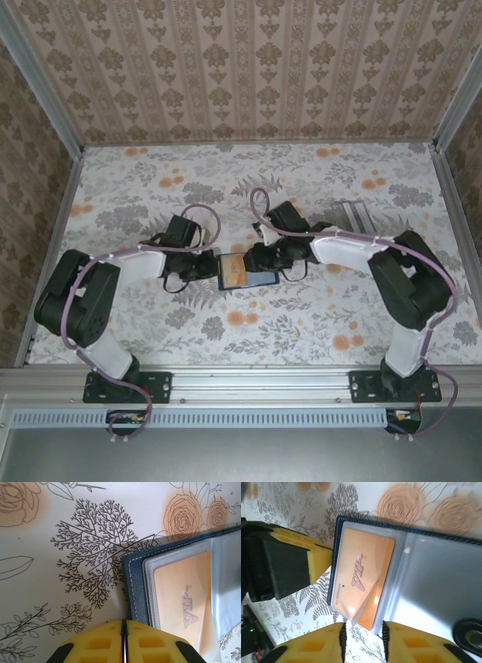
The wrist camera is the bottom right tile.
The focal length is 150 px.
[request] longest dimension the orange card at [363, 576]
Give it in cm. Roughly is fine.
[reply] About 9 cm.
